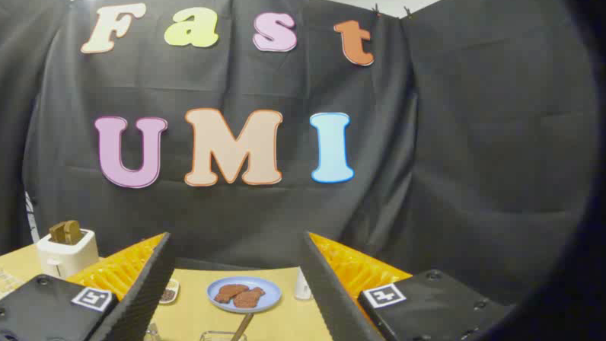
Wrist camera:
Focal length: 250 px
How far away does pixel column 259, row 132 sit from the point where this was shot in millimeters?
=> 909 mm
I want to know how far pixel column 214, row 86 is from the camera. [millimeters]
=> 860 mm
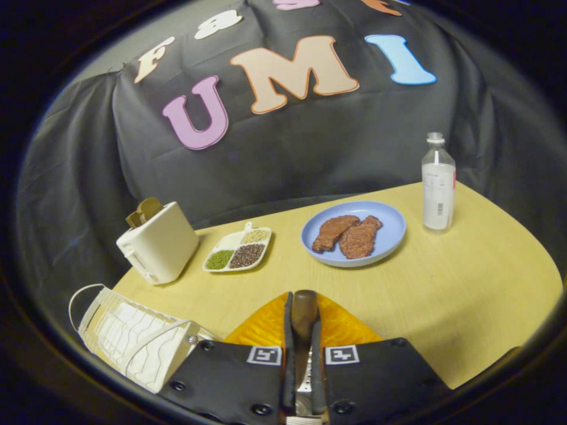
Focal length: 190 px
How far away does pixel column 320, row 164 sit from the point where this was shot in millimeters?
=> 616 mm
I want to know how far pixel column 268, row 136 is from the camera. [millimeters]
=> 601 mm
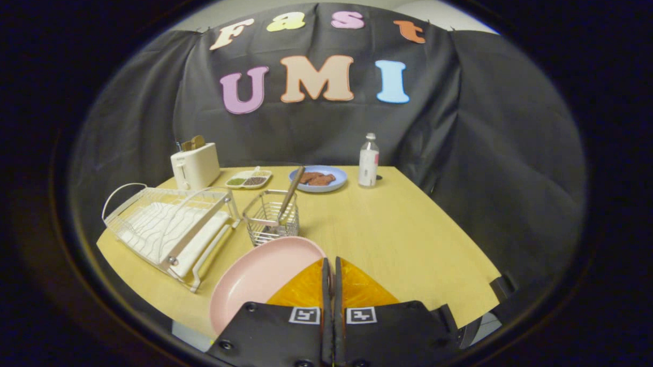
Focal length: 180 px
How far away does pixel column 232, row 273 sit from the point where this was shot in millimeters?
=> 180 mm
I want to know how far pixel column 440, row 169 is from the camera. [millimeters]
=> 887 mm
